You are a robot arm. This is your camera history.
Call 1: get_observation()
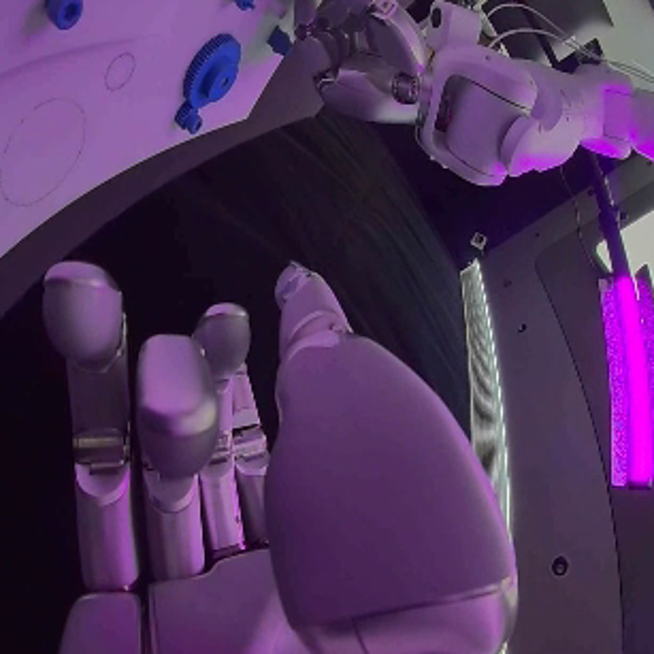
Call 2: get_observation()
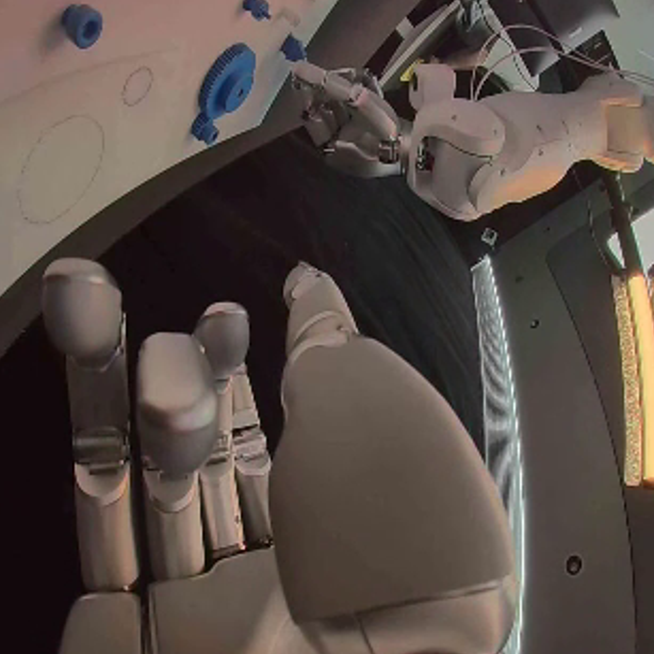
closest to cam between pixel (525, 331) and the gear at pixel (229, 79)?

the gear at pixel (229, 79)

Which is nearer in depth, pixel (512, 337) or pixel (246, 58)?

pixel (246, 58)

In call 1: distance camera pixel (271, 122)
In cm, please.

49.5 cm

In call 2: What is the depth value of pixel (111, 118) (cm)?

13.3 cm

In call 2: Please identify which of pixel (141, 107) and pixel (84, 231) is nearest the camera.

pixel (141, 107)

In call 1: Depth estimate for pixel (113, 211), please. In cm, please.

24.1 cm

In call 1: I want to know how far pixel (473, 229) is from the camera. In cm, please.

233.0 cm

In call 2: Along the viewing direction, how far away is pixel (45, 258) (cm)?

14.5 cm

